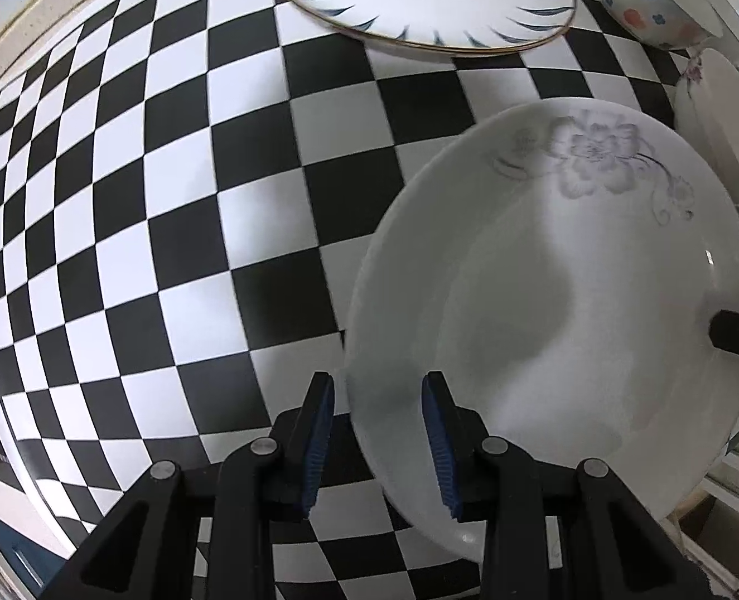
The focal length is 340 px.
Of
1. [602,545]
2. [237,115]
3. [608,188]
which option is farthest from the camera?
[237,115]

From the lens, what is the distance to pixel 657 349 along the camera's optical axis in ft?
0.46

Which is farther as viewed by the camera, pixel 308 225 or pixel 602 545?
pixel 308 225

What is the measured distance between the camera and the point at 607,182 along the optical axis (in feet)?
0.42

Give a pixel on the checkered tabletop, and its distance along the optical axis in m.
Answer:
[150, 248], 0.155 m

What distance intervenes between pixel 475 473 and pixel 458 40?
0.670 feet

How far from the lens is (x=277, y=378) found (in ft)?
0.52

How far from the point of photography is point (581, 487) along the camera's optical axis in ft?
0.19

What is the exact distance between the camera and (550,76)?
0.495 ft

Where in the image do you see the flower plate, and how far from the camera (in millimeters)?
(568, 304), 144 millimeters

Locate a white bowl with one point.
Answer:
(724, 131)

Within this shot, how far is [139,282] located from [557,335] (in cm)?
21.6

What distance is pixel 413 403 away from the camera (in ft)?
0.43

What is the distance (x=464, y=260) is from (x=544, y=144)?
0.200ft

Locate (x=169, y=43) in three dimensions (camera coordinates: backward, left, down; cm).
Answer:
(-14.9, 13.3, -16.8)

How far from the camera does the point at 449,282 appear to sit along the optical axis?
0.13 m

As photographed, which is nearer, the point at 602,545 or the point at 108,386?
the point at 602,545

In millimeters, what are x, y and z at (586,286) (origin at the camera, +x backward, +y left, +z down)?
(-143, -106, -6)

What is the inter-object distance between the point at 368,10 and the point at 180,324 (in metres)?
0.21

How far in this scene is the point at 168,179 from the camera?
0.15 m
